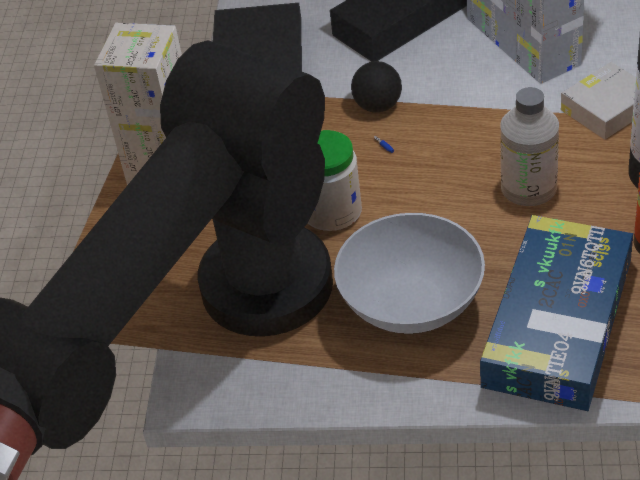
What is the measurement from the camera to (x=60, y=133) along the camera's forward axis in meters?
2.861

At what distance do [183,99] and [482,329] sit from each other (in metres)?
0.394

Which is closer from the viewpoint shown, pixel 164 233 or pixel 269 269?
pixel 164 233

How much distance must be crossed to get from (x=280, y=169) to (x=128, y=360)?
1178 millimetres

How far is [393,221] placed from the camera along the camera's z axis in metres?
1.486

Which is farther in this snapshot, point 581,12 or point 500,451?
point 500,451

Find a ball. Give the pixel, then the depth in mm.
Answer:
[376,86], 1639 mm

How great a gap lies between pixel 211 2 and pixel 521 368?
6.395 feet

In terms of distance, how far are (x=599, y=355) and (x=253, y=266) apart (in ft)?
1.172

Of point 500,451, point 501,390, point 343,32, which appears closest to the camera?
point 501,390

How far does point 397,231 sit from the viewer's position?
4.894 ft

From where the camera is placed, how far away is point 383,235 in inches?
58.66

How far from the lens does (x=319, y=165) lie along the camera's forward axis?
1.381m

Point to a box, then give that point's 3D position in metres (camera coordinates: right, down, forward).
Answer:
(602, 100), at (0.329, -0.163, 1.616)

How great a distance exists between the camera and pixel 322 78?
174.0cm

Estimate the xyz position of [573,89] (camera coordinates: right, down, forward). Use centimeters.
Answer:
(29.9, -17.7, 163.4)

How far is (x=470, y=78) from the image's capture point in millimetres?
1712

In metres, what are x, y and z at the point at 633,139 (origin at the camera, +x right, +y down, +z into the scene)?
(0.343, -0.110, 1.519)

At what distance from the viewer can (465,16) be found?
1.798 meters
